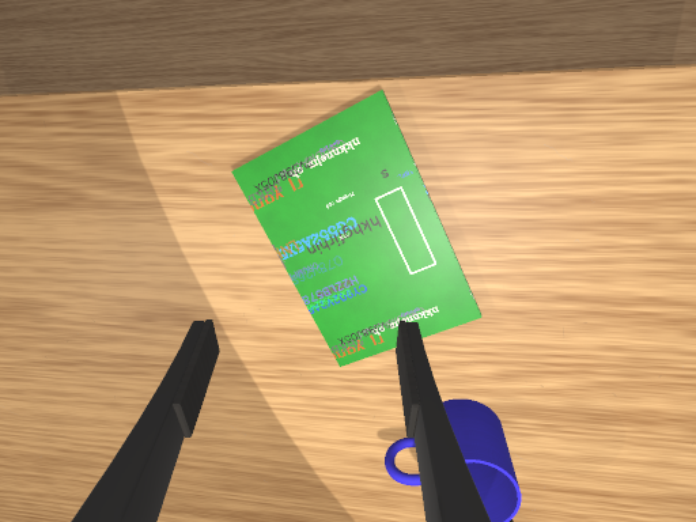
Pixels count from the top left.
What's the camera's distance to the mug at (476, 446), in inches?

approximately 14.3 in

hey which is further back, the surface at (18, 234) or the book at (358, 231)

the surface at (18, 234)

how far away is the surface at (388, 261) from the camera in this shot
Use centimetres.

approximately 37.6 cm

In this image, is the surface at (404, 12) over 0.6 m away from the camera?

yes

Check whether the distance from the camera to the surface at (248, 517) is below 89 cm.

yes

